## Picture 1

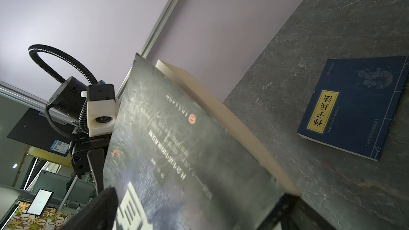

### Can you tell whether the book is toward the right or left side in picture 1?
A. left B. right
B

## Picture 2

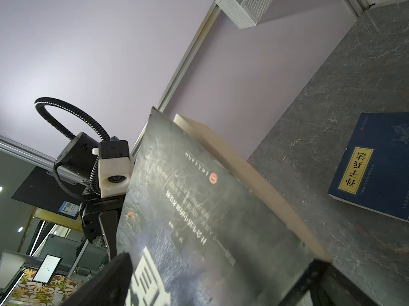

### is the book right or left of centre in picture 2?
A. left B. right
B

